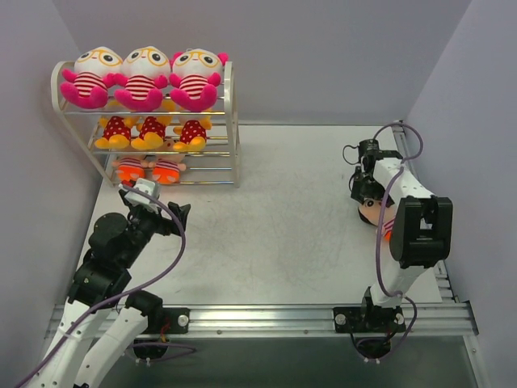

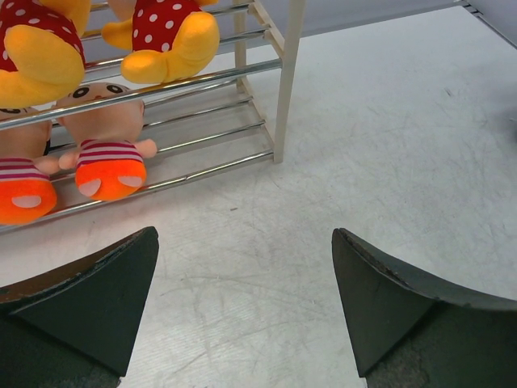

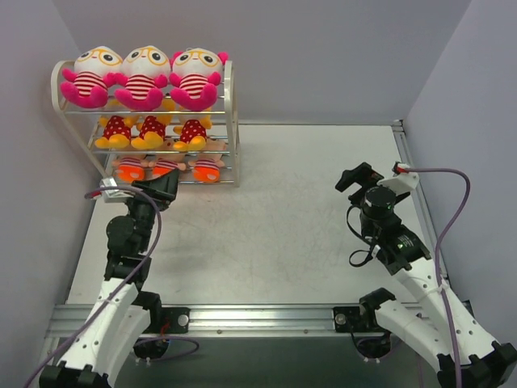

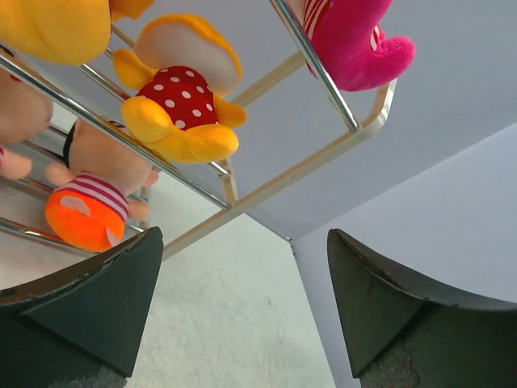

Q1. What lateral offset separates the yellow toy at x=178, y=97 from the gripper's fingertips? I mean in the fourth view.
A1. 6.5 cm left

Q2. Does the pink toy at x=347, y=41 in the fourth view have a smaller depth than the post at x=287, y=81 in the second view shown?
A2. yes

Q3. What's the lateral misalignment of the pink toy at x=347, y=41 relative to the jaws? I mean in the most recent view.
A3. 7.1 cm right

